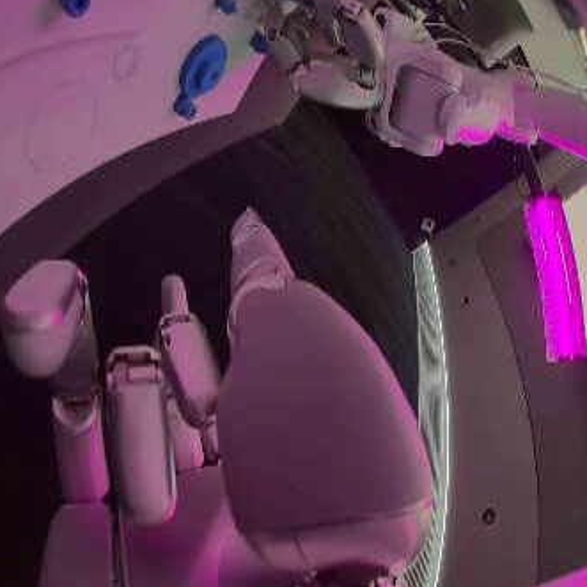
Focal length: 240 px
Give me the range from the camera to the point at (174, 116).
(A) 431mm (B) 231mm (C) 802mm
(B) 231mm
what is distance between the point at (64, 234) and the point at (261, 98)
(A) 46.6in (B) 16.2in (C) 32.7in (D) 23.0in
(B) 16.2in
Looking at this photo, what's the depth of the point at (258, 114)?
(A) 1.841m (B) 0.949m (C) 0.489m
(C) 0.489m
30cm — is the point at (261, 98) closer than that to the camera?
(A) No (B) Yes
(A) No
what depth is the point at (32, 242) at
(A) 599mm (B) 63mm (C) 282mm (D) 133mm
(D) 133mm
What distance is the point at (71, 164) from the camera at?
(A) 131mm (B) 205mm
(A) 131mm
